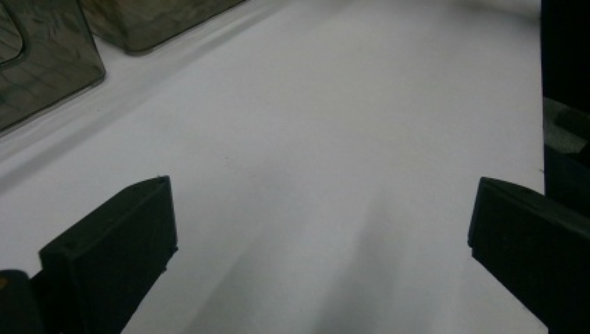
Depth estimate for pixel <311, 192>, please. -> Roughly 156 millimetres from the viewpoint.
Seen from the camera, which is farther off, pixel <138, 68> or pixel <187, 274>? -> Pixel <138, 68> is farther.
How far into the scene is pixel <273, 266>, counting from the camera? -> Close to 129 millimetres.
Depth to pixel <324, 269>, please. -> Approximately 132 millimetres.
Is pixel <258, 216> at a shallower depth than pixel <234, 135>? -> yes
Taking depth into account, what's the distance between pixel <311, 192> and pixel <258, 216>? -> 30 millimetres
